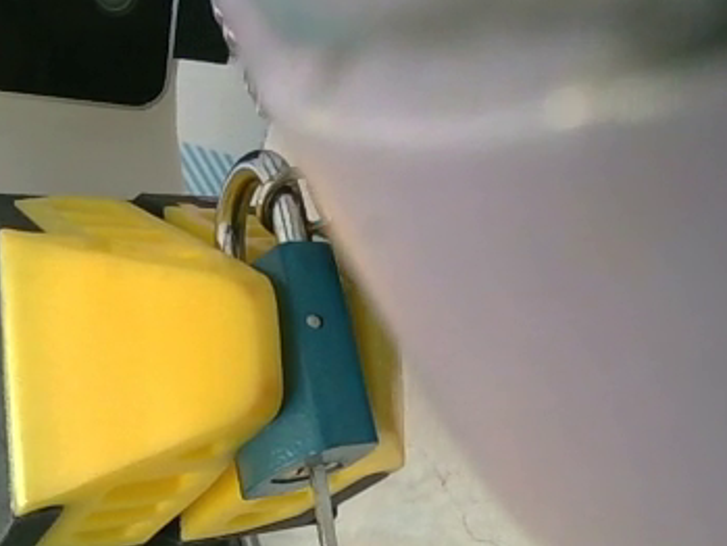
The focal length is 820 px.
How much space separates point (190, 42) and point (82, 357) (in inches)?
3.75

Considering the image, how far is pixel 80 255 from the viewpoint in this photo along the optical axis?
0.302ft

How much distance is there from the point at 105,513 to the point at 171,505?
1.0 centimetres

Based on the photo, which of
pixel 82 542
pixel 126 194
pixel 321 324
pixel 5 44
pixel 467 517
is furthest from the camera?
pixel 467 517

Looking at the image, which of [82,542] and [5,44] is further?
[5,44]

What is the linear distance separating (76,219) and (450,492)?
219mm

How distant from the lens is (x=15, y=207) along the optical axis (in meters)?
0.115

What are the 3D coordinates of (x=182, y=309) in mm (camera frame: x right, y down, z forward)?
(-20, 4, 89)

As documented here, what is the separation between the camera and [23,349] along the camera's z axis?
92mm

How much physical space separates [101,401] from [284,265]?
0.025 m

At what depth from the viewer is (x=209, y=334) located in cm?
8.8

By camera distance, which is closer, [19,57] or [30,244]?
[30,244]

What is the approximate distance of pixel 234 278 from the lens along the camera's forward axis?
3.50 inches

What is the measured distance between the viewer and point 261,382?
8.7 centimetres

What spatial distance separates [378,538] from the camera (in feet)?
1.123

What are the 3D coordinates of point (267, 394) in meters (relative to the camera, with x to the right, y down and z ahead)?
(-0.010, 0.013, 0.087)

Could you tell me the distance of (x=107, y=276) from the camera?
0.091 m
